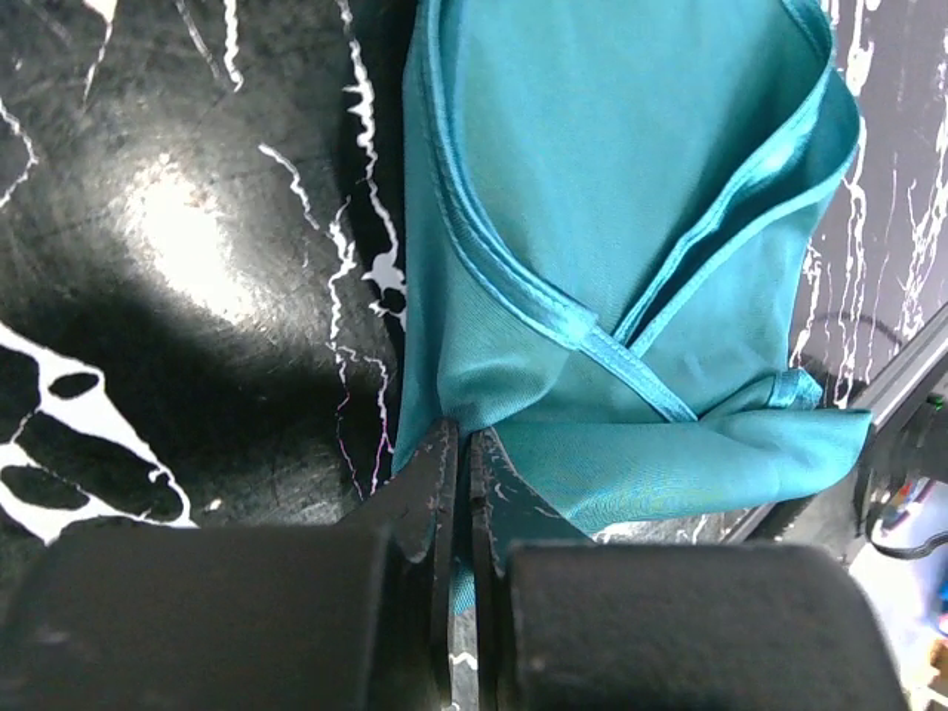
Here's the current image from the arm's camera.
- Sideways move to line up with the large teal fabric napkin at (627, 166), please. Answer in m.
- right 0.048 m
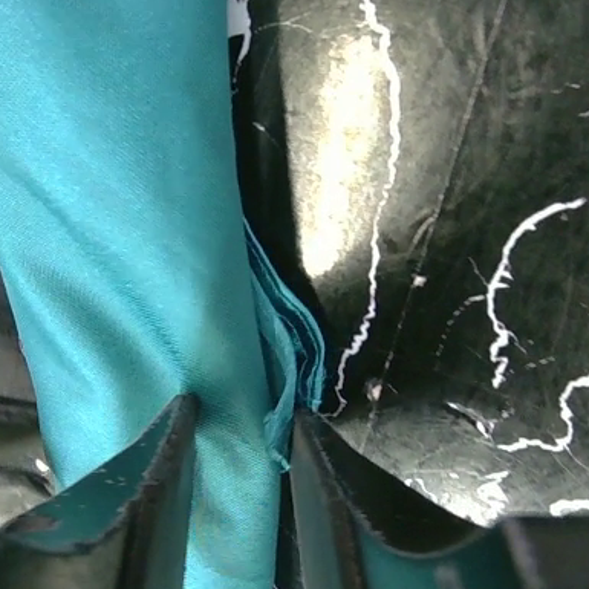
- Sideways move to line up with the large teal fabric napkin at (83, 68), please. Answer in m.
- left 0.031 m
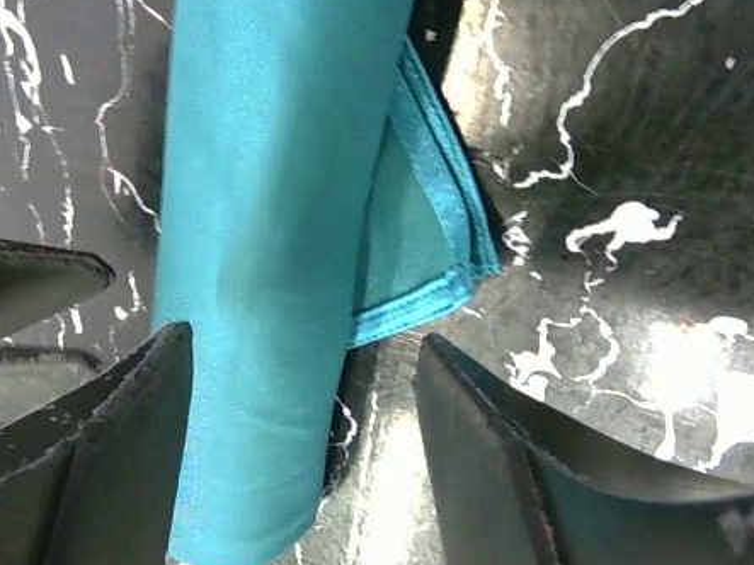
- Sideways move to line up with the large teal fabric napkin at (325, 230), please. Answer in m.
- right 0.007 m
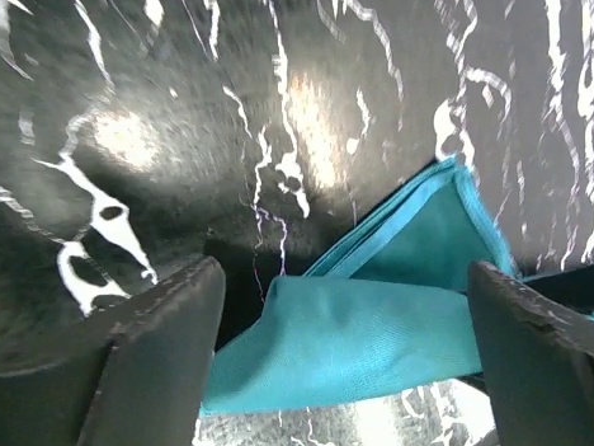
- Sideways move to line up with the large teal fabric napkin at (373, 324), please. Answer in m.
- right 0.009 m
